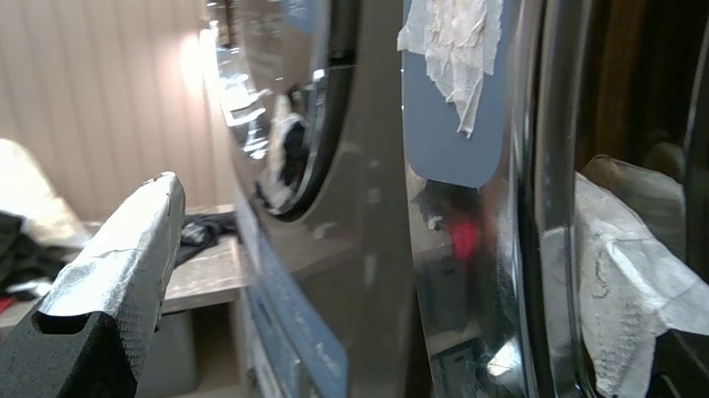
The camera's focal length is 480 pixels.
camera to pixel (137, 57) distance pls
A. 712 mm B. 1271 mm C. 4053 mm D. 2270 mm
B
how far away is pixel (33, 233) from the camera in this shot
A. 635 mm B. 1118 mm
B
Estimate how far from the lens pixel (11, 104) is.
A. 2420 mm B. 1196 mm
B
